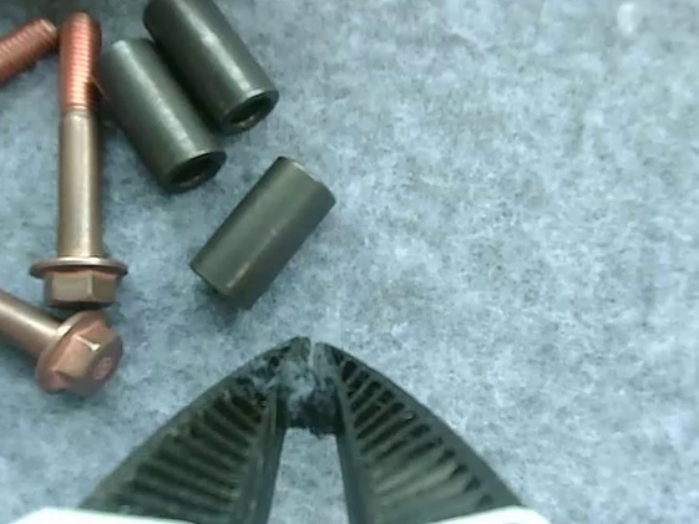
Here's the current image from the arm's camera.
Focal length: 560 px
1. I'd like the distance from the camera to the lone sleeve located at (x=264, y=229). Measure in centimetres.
12.5 centimeters.
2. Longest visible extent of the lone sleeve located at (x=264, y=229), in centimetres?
3.3 centimeters.
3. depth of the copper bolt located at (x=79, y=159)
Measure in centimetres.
13.4 centimeters.
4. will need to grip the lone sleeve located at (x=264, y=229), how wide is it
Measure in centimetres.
1.7 centimeters.
